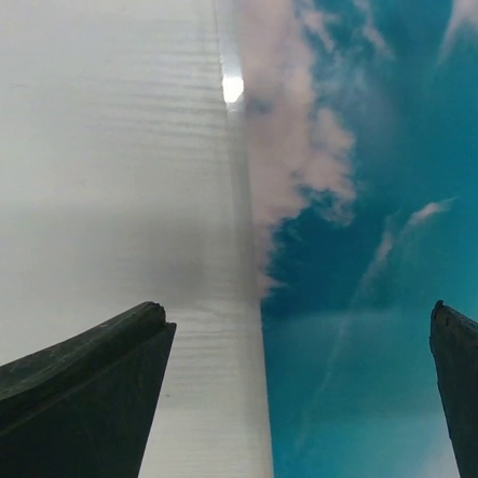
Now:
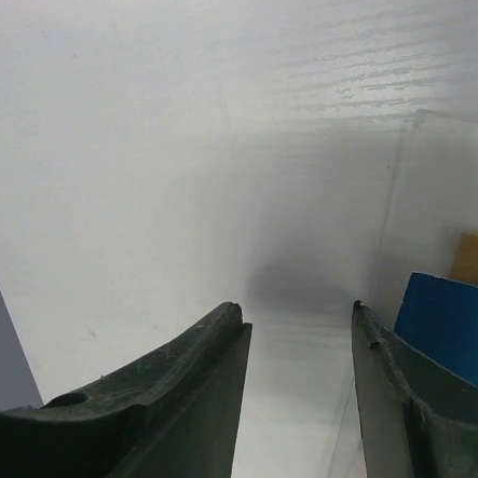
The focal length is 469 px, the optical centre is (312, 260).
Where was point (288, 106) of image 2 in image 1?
out of view
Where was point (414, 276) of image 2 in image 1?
moved
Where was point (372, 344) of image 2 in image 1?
on the gripper
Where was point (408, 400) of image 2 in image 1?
on the gripper
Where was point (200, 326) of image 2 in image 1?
on the gripper
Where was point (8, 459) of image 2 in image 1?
on the gripper
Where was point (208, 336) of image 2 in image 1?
on the gripper
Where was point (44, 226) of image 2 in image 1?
out of view
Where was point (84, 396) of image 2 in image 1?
on the gripper
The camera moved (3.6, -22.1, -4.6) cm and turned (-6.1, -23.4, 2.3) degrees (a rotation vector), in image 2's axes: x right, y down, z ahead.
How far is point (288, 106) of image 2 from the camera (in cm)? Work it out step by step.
Same point in image 1: out of view, so can't triangulate
Depth ≈ 13.1 cm
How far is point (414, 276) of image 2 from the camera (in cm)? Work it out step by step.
Same point in image 1: it moved, so can't triangulate
Depth ≈ 13.7 cm
